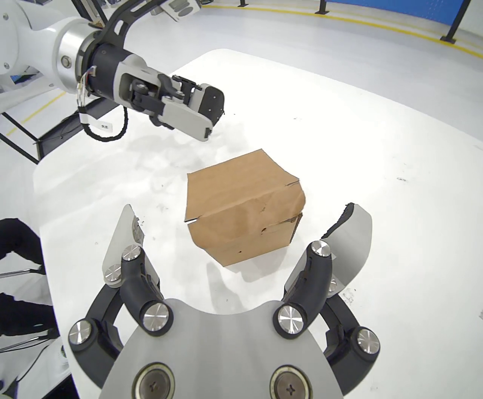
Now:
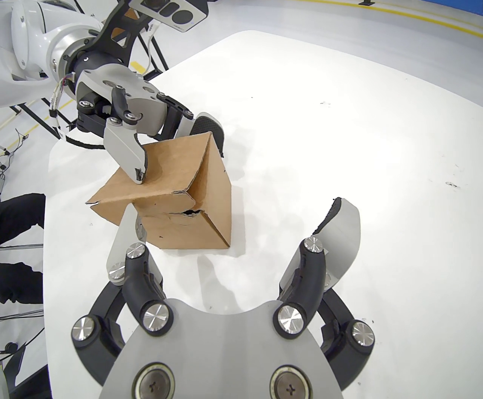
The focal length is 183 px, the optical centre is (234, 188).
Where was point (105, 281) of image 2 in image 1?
hidden
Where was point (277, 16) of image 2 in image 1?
[241, 25]
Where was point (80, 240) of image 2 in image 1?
[87, 259]
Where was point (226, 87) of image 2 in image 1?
hidden
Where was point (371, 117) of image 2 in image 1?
[336, 127]
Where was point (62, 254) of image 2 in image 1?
[70, 274]
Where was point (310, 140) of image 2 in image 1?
[290, 149]
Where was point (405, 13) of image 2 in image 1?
[357, 20]
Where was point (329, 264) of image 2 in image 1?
on the gripper
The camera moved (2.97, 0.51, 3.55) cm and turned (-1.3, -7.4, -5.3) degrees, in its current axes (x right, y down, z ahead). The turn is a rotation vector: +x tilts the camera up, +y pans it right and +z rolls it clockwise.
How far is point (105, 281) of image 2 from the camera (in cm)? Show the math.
In image 1: hidden, so can't triangulate
Depth: about 20.3 cm
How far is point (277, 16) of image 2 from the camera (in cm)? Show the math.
In image 1: (241, 25)
Lens distortion: too large to triangulate
Depth: about 187.9 cm
